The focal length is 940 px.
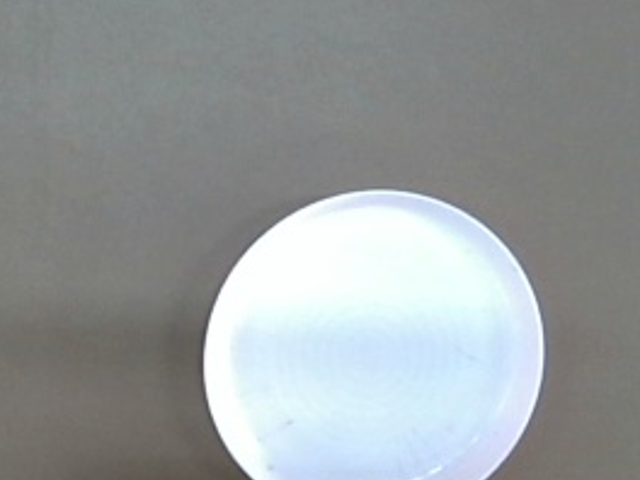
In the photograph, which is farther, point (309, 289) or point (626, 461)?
point (626, 461)

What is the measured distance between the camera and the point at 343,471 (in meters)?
0.530

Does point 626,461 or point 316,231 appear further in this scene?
point 626,461

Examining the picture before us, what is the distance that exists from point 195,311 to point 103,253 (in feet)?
0.195

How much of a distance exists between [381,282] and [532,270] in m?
0.085

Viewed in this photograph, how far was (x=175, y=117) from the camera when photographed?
50.7 cm

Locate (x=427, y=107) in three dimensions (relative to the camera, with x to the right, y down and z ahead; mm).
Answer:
(56, -69, 524)

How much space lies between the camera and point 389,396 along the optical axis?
530 millimetres

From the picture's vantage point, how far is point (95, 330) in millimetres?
509

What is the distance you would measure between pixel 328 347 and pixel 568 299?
0.137 m

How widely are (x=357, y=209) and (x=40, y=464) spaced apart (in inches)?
8.95

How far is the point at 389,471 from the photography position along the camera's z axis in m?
0.534

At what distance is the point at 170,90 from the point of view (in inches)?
19.91

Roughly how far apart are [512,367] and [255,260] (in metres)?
0.156

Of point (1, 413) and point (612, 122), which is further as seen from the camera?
point (612, 122)

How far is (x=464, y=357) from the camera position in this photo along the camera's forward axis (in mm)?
534

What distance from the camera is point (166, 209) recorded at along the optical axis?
1.672 feet

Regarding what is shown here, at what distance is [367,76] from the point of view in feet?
1.700

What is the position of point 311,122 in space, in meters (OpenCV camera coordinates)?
(-0.006, -0.061, 0.516)

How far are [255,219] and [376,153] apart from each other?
7.4 cm

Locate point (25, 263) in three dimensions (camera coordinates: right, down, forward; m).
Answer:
(-0.160, 0.012, 0.501)
